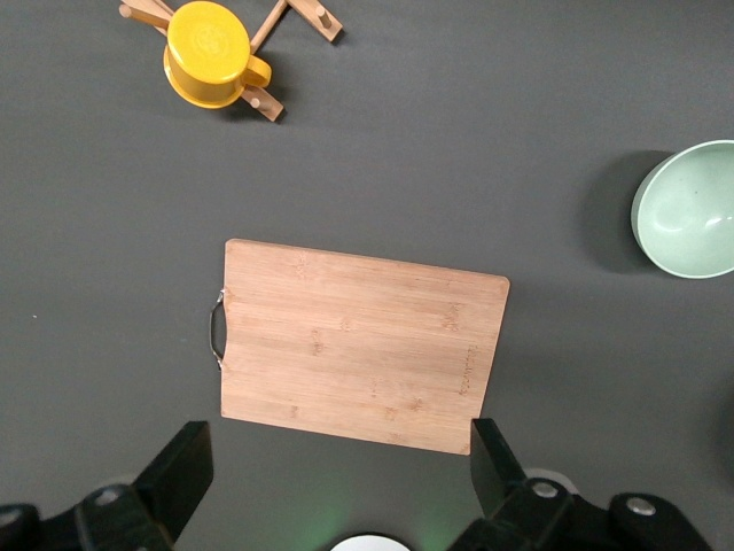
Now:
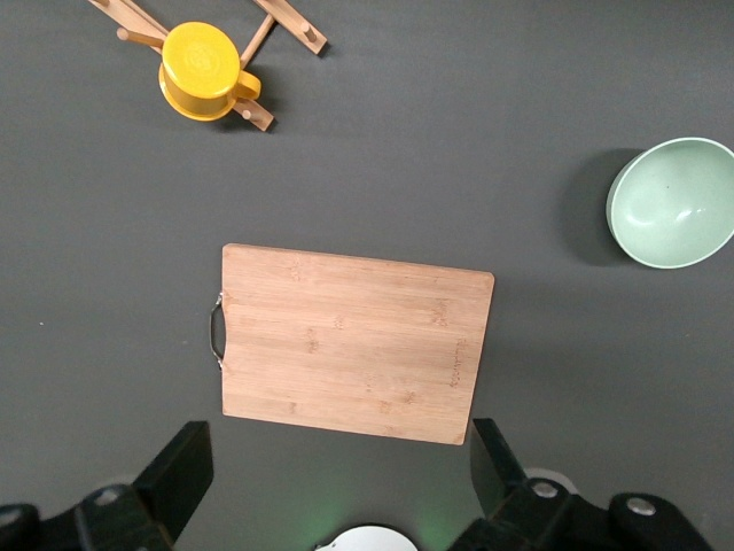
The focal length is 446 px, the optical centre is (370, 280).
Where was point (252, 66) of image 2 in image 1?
[263, 51]
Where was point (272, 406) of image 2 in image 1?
[272, 409]
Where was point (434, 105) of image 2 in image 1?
[452, 98]
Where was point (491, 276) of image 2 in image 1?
[506, 280]
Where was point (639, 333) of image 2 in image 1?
[658, 344]
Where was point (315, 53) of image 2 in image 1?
[330, 40]
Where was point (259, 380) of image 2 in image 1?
[260, 382]
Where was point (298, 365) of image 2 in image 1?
[301, 368]
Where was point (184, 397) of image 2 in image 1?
[181, 397]
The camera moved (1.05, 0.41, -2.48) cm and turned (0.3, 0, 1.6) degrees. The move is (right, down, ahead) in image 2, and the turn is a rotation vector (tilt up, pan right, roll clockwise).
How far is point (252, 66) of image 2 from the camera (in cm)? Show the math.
Match in image 1: (263, 51)
Lens distortion: small
Corrected for the turn = (263, 51) rotated by (-0.3, 0, -1.6) degrees = (257, 57)
Parallax in y = 57 − 66 = -9 px, too small to triangulate
Depth by eye ≈ 49.4 cm
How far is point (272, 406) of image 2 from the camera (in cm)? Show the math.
Match in image 1: (272, 409)
Lens distortion: small
Corrected for the turn = (272, 409) rotated by (-0.3, 0, -1.6) degrees = (276, 414)
Parallax in y = 414 − 406 = 8 px, too small to triangulate
Depth by eye ≈ 59.7 cm
